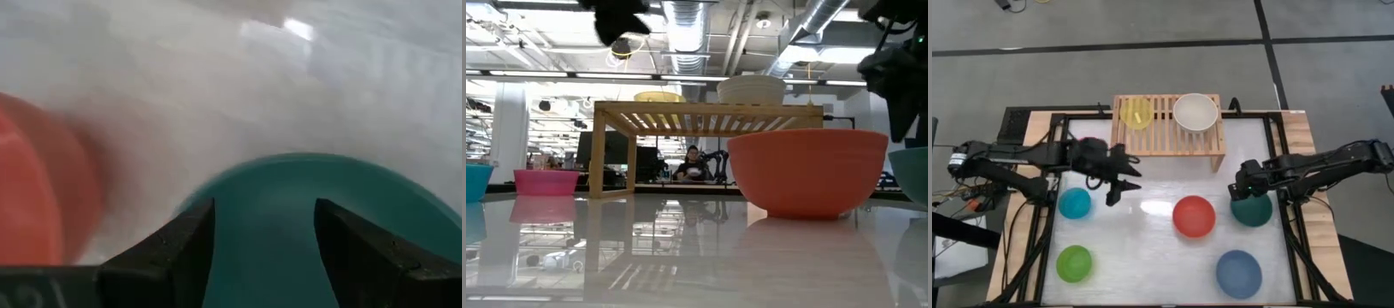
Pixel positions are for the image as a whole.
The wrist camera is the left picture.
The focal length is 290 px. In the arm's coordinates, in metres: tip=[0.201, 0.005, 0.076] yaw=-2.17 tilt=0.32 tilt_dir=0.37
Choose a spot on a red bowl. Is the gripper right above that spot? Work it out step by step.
Red bowl: pixel (3, 176)
Where the gripper would land: (289, 164)
Gap right in the image ~ -0.215 m
Gap up in the image ~ -0.016 m
Image right, in the arm's axes = (cos(yaw), sin(yaw)) = (cos(-2.17), sin(-2.17)) = (-0.564, -0.826)
Image up, in the arm's axes = (-sin(yaw), cos(yaw)) = (0.826, -0.564)
Move = gap right * image right + gap up * image up = -0.215 * (-0.564, -0.826) + (-0.016) * (0.826, -0.564) = (0.108, 0.187) m
Target = tip + move = (0.201, 0.005) + (0.108, 0.187) = (0.309, 0.192) m
Distance to move = sqrt(0.108**2 + 0.187**2) = 0.216 m
Lined up (within 0.02 m)? 0.216 >= 0.02, so no
